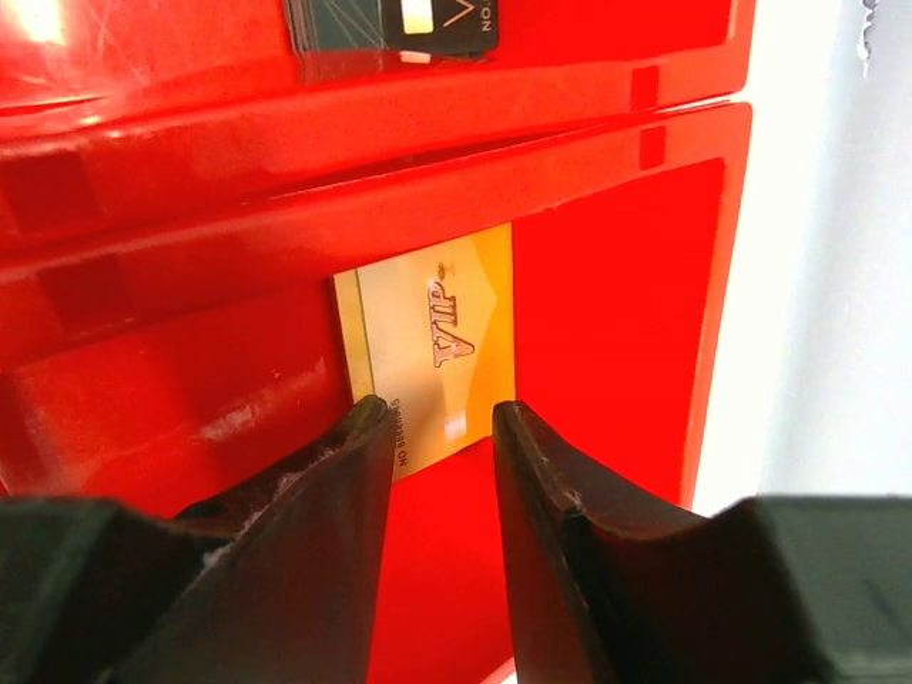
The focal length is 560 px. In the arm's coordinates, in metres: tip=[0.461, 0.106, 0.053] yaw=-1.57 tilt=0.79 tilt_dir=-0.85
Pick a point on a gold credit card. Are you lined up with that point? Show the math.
Gold credit card: pixel (425, 314)
Spot straight below the gripper: (400, 378)
Offset right in the image ≈ 0.009 m
Offset up in the image ≈ 0.018 m
Image right, in the arm's axes = (cos(yaw), sin(yaw)) = (cos(-1.57), sin(-1.57)) = (0.001, -1.000)
Image up, in the arm's axes = (-sin(yaw), cos(yaw)) = (1.000, 0.001)
Move = offset right · image right + offset up · image up = 0.009 · (0.001, -1.000) + 0.018 · (1.000, 0.001) = (0.018, -0.009) m
Goal = tip + move = (0.461, 0.106) + (0.018, -0.009) = (0.479, 0.097) m
Distance to move = √(0.018² + (-0.009)²) = 0.02012 m
Lined up (within 0.02 m)? 0.02012 ≥ 0.02, so no
